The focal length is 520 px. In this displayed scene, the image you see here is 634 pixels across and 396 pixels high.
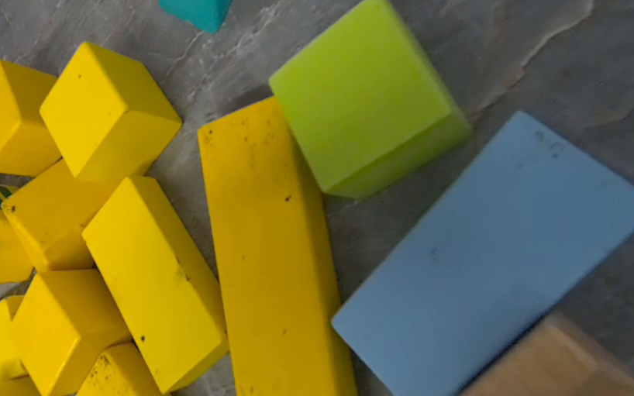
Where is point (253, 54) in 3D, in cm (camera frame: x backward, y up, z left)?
(-16.6, 4.2, 2.1)

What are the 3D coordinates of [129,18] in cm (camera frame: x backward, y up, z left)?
(-18.7, 6.3, 7.0)

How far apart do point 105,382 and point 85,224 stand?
0.170ft

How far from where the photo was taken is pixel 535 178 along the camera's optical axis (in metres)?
0.122

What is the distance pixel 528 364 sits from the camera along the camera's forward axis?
106mm

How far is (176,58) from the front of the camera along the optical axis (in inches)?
7.01

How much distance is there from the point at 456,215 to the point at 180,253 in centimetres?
7.8

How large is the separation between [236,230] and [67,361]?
6.9 centimetres

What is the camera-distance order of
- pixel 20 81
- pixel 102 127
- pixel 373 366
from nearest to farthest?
pixel 373 366
pixel 102 127
pixel 20 81

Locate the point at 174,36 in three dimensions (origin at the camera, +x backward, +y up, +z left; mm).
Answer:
(-178, 53, 50)

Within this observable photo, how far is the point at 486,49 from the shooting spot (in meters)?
0.142

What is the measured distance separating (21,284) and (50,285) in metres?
0.060

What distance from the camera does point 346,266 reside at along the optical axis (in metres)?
0.151

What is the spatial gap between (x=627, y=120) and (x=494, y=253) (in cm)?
3.7

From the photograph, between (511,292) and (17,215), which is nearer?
(511,292)

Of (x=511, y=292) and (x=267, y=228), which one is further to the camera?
(x=267, y=228)

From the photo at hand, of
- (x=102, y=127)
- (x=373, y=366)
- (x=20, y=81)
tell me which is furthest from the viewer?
(x=20, y=81)

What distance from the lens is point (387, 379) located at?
130 mm

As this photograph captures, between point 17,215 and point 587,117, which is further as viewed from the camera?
point 17,215

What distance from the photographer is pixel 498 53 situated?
14.1 cm

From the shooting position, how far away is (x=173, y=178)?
17.5 cm

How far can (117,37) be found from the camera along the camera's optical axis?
0.620 ft

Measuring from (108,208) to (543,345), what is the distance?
0.125 meters
